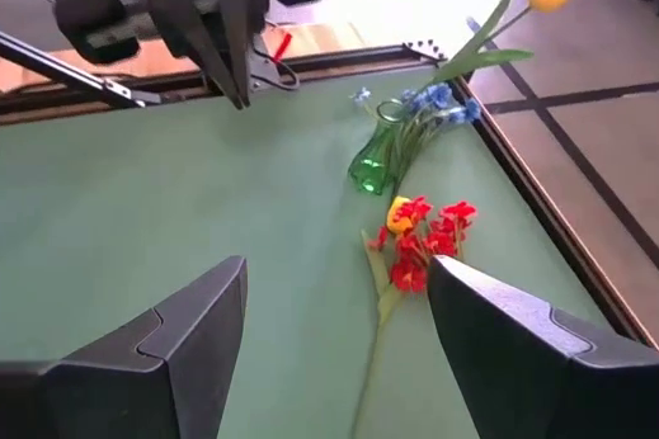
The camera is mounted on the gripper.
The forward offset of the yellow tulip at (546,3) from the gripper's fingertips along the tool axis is 29 centimeters.
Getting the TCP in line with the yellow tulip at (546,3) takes 19 centimeters right and 10 centimeters up.
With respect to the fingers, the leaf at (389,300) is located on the right.
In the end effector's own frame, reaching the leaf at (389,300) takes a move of 8 centimeters right, 21 centimeters down and 32 centimeters forward.
